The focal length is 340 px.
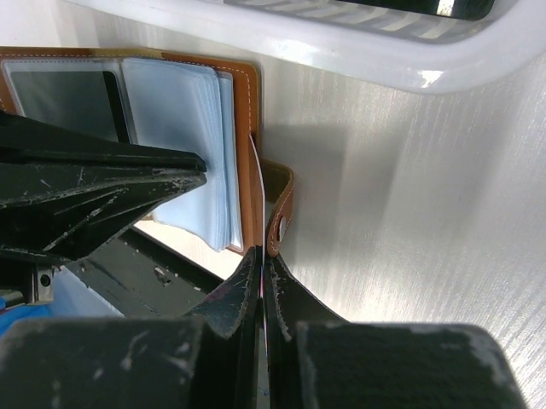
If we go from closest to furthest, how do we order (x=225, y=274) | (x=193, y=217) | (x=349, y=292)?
(x=349, y=292) → (x=193, y=217) → (x=225, y=274)

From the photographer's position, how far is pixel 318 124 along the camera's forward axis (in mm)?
129

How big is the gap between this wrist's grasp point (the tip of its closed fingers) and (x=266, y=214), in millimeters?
24

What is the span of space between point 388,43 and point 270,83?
0.07 meters

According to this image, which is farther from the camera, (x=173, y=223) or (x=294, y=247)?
(x=173, y=223)

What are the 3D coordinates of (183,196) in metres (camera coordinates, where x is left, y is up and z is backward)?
(0.051, 0.006, -0.190)

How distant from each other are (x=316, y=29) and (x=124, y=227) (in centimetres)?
13.7

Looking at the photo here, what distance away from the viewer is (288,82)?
5.07 inches

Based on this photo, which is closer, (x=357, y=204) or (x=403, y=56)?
(x=403, y=56)

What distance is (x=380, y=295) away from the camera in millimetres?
149

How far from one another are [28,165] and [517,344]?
0.19 meters

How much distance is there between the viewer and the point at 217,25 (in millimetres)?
88

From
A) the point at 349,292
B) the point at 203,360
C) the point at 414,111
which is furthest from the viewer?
the point at 349,292

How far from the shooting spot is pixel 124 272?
0.31 metres

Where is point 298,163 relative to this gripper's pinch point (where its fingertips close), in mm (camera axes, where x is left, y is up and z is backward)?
(-15, 39, 6)

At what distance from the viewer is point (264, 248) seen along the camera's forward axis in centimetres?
13.2

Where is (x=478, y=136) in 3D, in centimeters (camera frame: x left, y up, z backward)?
(-6.2, 2.1, -10.0)

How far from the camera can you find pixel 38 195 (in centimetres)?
12.1

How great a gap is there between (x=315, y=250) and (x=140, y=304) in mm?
226

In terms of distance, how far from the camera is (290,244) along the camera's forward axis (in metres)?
0.17

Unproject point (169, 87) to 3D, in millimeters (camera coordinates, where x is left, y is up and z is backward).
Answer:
(51, 59, -164)

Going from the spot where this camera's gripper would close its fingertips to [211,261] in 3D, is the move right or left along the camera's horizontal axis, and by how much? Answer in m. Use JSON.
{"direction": "left", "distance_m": 0.037}

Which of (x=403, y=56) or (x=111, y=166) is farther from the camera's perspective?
(x=111, y=166)

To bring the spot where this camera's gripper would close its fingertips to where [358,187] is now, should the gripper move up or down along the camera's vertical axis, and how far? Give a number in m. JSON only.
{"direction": "up", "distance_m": 0.028}

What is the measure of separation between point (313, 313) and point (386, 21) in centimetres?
7.4

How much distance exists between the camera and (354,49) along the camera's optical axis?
0.234 feet
